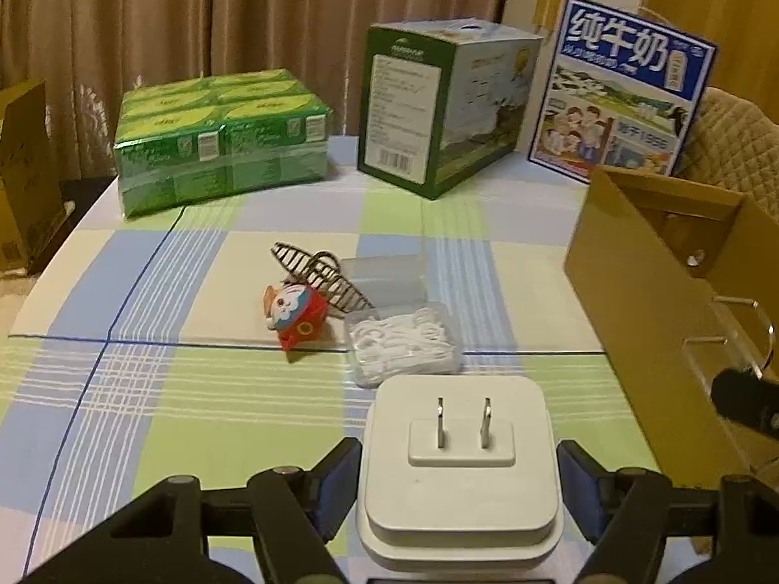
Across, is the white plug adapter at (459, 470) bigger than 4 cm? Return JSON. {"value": true}
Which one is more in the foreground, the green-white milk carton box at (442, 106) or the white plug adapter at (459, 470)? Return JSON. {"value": "white plug adapter"}
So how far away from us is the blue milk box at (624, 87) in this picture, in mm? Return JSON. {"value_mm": 588}
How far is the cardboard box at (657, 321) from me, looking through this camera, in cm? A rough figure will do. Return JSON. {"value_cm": 34}
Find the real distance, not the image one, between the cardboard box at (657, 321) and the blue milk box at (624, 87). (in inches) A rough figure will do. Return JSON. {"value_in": 17}
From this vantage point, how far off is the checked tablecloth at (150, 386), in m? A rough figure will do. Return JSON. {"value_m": 0.31}
